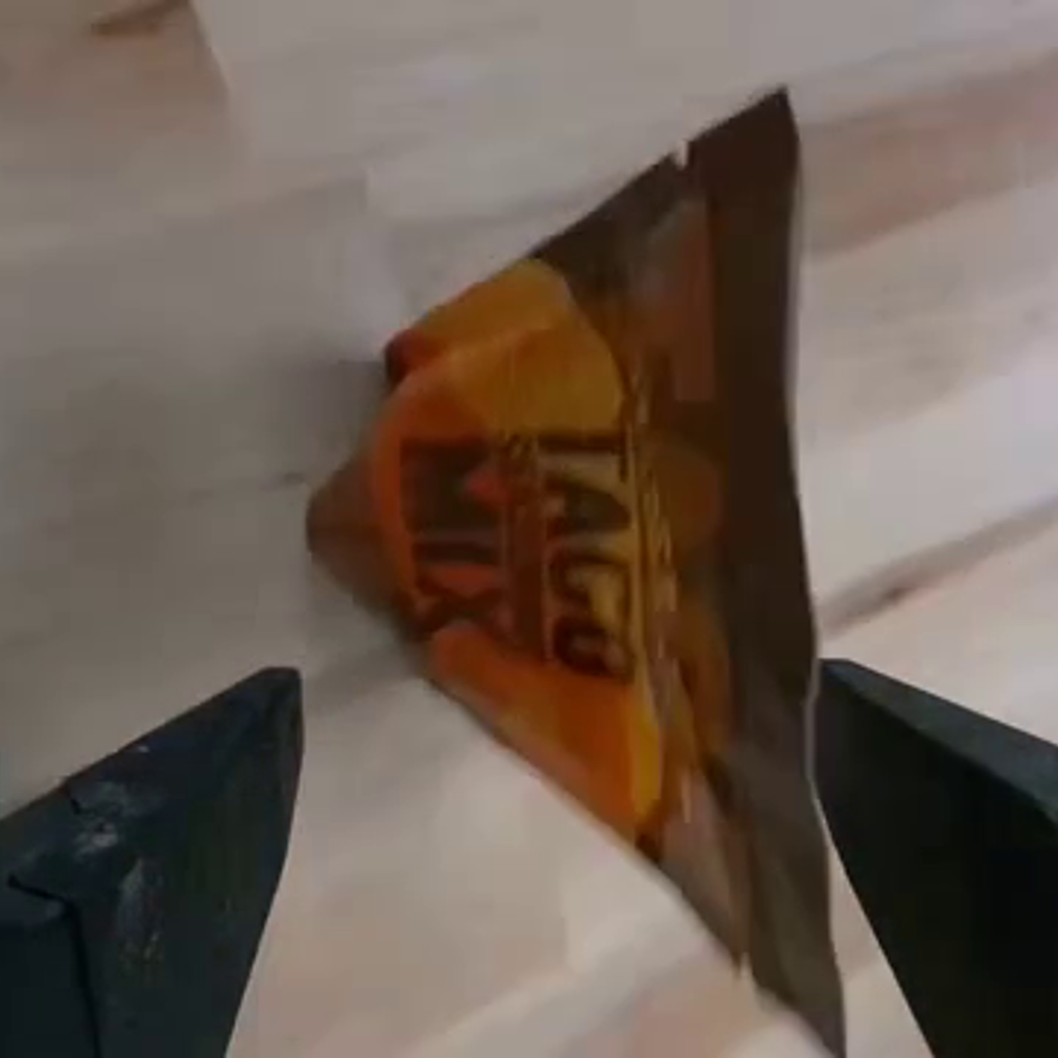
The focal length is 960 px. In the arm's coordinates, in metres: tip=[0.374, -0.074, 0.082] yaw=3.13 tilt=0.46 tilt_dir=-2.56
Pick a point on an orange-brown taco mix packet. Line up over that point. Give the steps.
Orange-brown taco mix packet: at (598, 606)
Spot straight below the gripper: (381, 620)
Offset right in the picture ≈ 0.009 m
Offset up in the picture ≈ 0.011 m
Picture right, in the arm's axes = (cos(yaw), sin(yaw)) = (cos(3.13), sin(3.13)) = (-1.000, 0.012)
Picture up, in the arm's axes = (-sin(yaw), cos(yaw)) = (-0.012, -1.000)
Move = offset right × picture right + offset up × picture up = 0.009 × (-1.000, 0.012) + 0.011 × (-0.012, -1.000) = (-0.009, -0.011) m
New position = tip + move = (0.374, -0.074) + (-0.009, -0.011) = (0.365, -0.085) m
Distance to move = √((-0.009)² + (-0.011)²) = 0.014 m
Lined up to begin with (within 0.02 m)? 0.014 < 0.02, so yes
